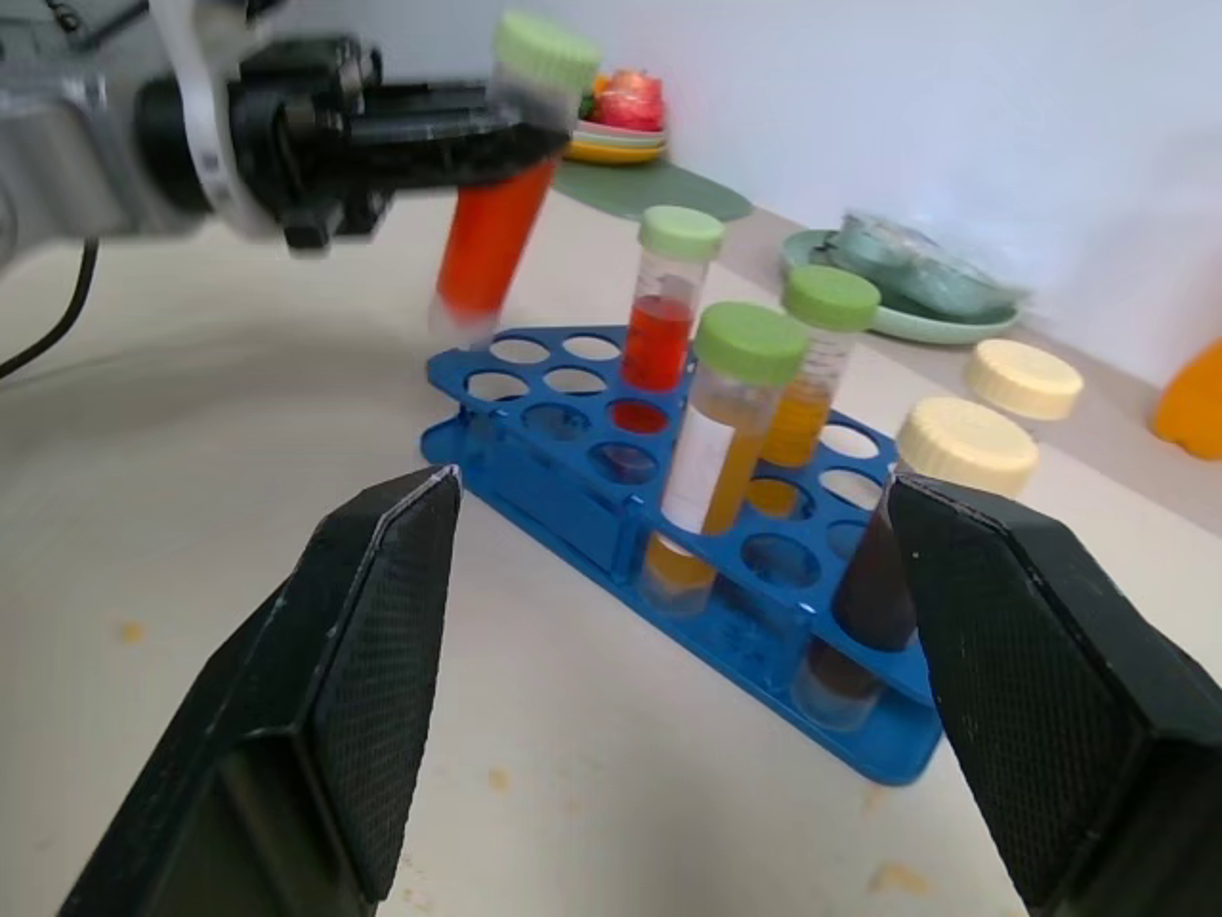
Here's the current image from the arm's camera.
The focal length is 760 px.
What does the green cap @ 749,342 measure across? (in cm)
3.2 centimetres.
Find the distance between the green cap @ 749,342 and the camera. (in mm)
219 millimetres.
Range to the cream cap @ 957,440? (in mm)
194 millimetres.
